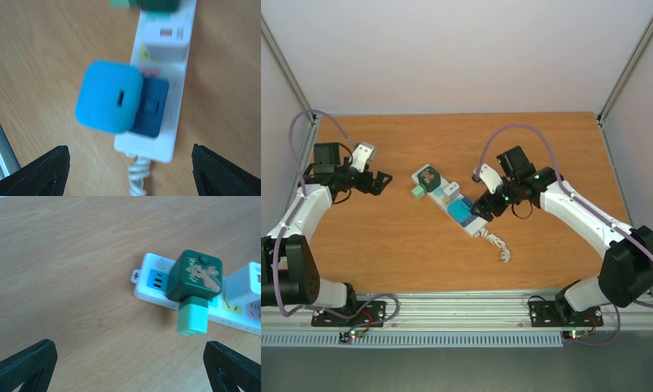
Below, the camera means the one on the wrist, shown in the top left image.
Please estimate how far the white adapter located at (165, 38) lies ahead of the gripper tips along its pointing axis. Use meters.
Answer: 0.11
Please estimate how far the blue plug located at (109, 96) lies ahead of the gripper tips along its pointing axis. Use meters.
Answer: 0.06
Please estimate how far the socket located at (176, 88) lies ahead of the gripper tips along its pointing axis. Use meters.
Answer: 0.12
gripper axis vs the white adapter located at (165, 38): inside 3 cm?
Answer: no
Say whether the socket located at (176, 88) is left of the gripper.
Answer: no
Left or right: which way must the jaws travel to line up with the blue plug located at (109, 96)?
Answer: left
